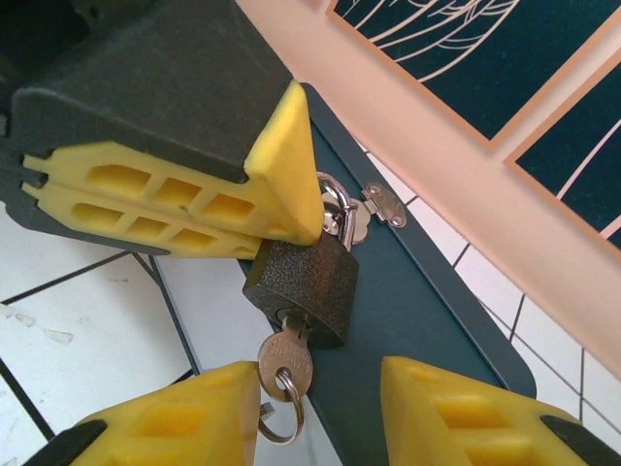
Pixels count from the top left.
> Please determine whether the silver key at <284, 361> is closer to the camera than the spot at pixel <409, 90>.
yep
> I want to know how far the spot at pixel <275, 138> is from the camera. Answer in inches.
Its depth is about 3.2 in.
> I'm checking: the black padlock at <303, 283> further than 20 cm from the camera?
nope
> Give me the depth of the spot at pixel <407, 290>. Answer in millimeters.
The camera is 136 mm from the spot at pixel <407, 290>.
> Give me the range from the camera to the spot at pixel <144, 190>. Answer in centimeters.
Approximately 7.8 cm.
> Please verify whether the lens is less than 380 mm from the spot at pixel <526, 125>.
nope
